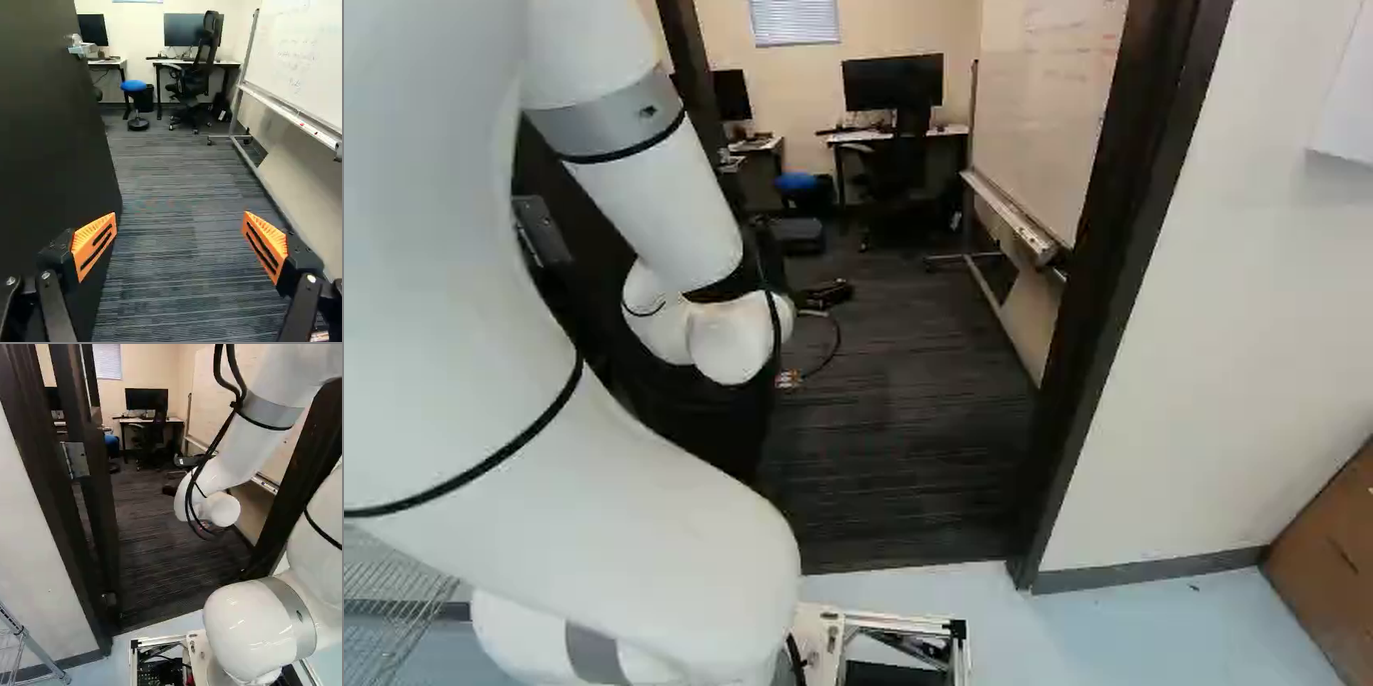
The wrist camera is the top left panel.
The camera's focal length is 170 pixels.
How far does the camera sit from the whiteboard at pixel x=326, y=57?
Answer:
0.82 m.
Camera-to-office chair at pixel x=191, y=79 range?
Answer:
2.12 m.
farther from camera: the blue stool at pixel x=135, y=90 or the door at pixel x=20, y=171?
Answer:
The blue stool.
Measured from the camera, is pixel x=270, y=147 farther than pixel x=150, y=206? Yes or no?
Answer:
Yes.
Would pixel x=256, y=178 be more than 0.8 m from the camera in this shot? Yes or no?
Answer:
Yes.
